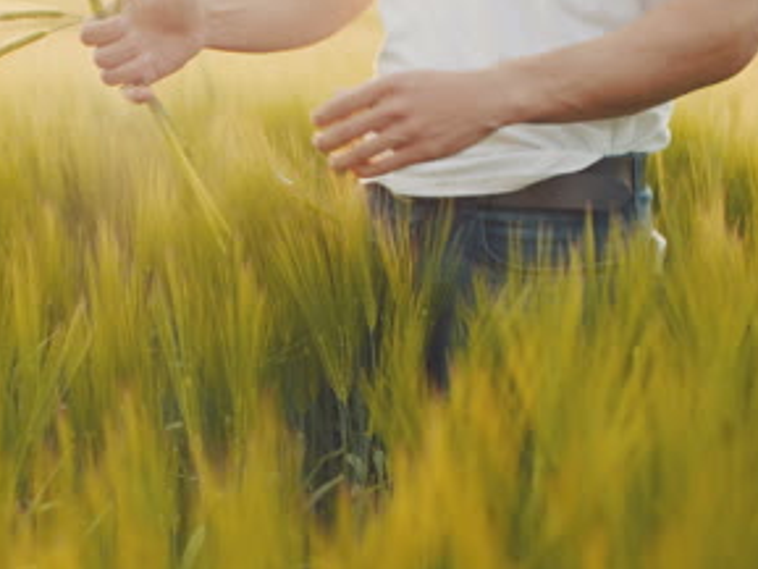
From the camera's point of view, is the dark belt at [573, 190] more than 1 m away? yes
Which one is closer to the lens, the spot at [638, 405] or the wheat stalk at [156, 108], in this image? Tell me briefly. the spot at [638, 405]
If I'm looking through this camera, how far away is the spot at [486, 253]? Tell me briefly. 2.10 m, roughly.
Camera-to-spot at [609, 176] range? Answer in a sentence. I'd say 2.03 m.
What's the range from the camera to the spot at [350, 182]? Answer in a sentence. The camera is 1.98 m from the spot at [350, 182].
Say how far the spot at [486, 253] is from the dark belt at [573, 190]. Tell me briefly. Roughly 0.14 m.
